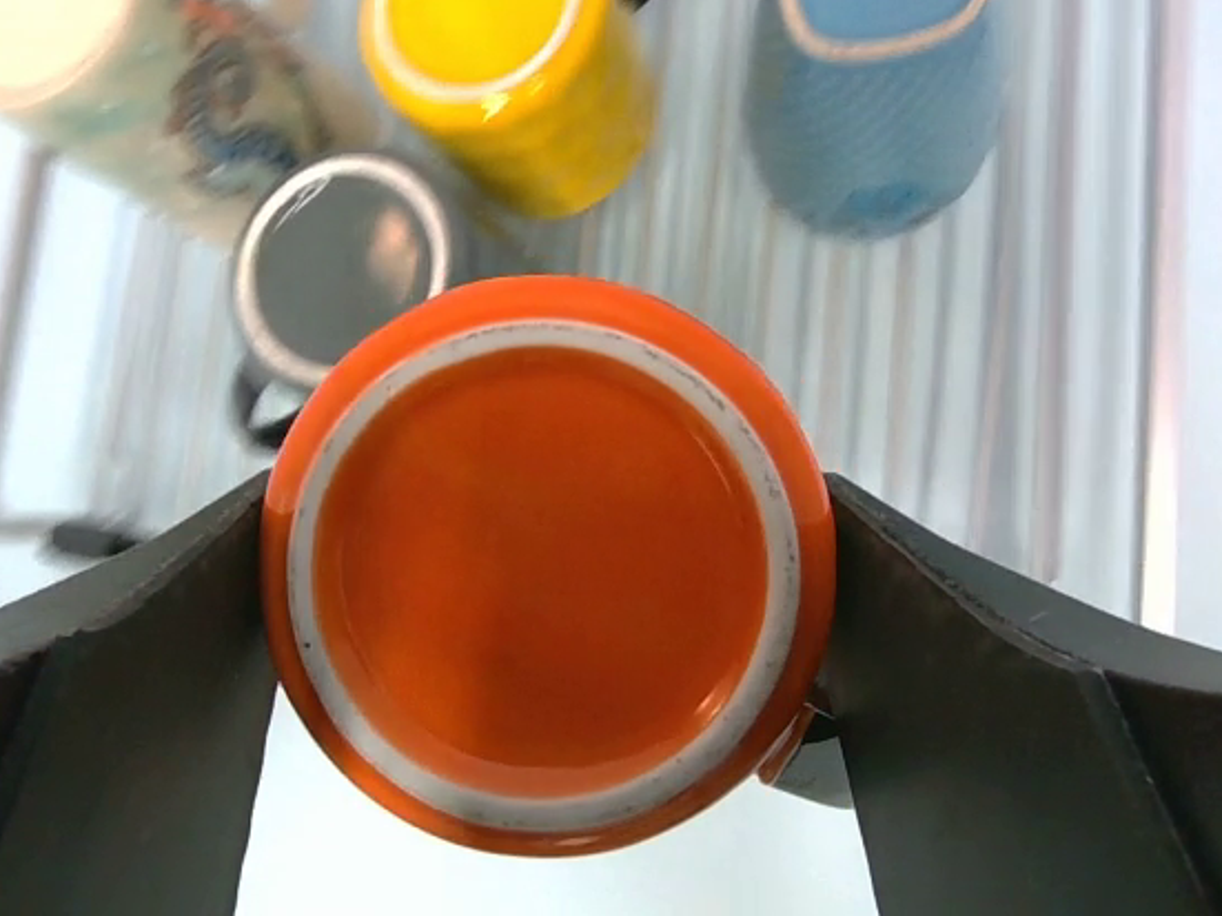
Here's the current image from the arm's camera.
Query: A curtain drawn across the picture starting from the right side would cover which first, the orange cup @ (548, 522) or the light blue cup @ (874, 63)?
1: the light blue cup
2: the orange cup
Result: 1: the light blue cup
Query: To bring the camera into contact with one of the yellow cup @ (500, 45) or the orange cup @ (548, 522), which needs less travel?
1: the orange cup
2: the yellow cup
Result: 1: the orange cup
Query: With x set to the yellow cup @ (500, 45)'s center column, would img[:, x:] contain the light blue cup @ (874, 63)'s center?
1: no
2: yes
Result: 2: yes
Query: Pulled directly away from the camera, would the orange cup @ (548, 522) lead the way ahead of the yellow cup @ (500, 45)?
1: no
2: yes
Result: 1: no
